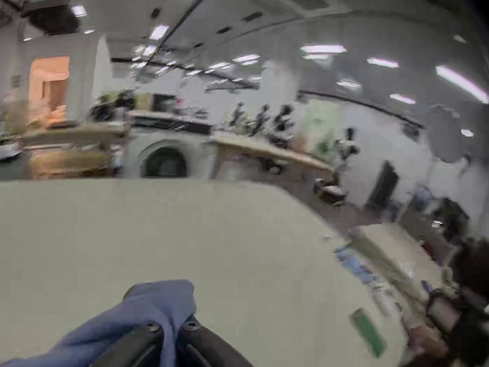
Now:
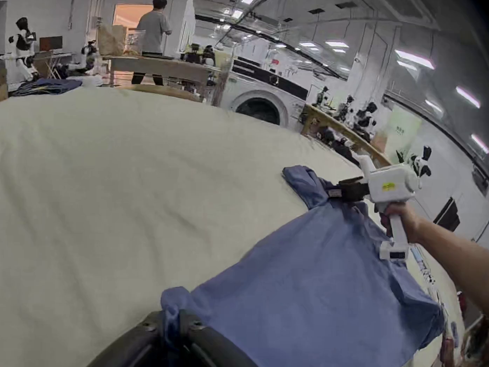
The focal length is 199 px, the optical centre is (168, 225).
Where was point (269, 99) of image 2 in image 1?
[174, 146]
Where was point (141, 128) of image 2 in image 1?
[23, 260]
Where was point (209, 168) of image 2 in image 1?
[81, 307]
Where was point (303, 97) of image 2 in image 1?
[208, 133]
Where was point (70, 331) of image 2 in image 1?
out of view
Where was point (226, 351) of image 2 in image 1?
on the gripper
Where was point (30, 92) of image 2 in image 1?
out of view
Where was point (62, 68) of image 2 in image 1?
out of view
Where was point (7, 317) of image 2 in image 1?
out of view
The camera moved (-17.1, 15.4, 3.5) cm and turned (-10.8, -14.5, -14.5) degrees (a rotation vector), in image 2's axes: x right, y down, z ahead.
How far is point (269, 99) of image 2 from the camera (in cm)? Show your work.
Same point in image 1: (174, 146)
Lens distortion: too large to triangulate
Depth by eye ≈ 105.1 cm
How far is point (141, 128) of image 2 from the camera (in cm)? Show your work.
Same point in image 1: (23, 260)
Lens distortion: too large to triangulate
Depth by eye ≈ 42.4 cm
